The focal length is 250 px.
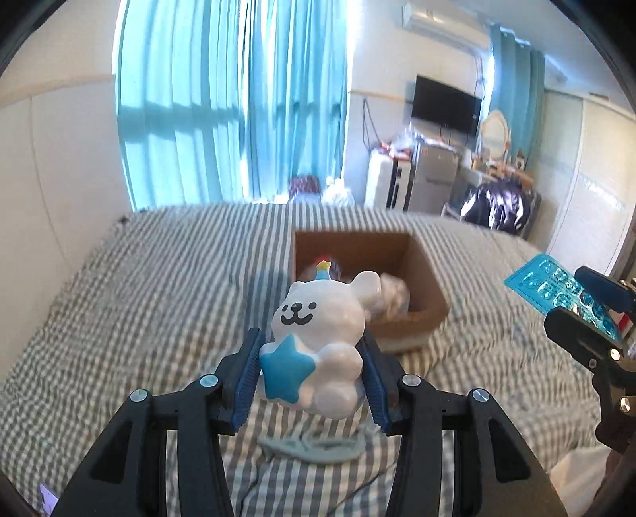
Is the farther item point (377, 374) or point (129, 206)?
point (129, 206)

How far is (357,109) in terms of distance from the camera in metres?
1.757

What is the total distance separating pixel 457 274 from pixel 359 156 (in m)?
1.870

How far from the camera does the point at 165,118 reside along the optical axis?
787 millimetres

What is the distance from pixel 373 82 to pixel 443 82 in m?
0.658

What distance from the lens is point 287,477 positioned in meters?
0.202

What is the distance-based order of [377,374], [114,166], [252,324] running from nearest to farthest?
[377,374] < [252,324] < [114,166]

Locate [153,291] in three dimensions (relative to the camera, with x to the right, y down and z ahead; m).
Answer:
(-0.306, 0.036, 0.412)

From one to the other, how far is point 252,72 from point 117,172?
5.849 ft

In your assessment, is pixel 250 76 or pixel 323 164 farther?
pixel 323 164

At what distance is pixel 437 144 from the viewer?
160.3 centimetres

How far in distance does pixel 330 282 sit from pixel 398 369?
4.8 cm

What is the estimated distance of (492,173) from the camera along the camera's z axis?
5.456 feet

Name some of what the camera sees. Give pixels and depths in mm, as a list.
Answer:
- checked bedspread (131, 318): 359 mm
- cardboard box (427, 286): 357 mm
- white bear figurine (322, 338): 91 mm

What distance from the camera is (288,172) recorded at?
2234 mm

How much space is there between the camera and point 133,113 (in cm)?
58.2

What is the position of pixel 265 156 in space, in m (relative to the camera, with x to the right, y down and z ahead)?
(-0.409, -1.096, 2.094)

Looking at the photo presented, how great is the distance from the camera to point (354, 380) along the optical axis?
84mm
